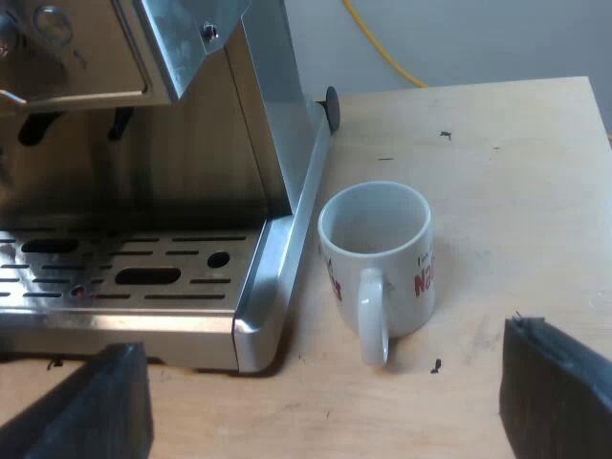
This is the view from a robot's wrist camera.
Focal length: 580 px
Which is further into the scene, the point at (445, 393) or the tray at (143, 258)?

tray at (143, 258)

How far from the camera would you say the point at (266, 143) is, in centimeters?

46

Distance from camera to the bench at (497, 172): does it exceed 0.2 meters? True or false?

True.

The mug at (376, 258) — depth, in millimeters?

395

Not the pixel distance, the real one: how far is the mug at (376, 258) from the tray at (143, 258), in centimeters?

21

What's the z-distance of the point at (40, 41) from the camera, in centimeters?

31

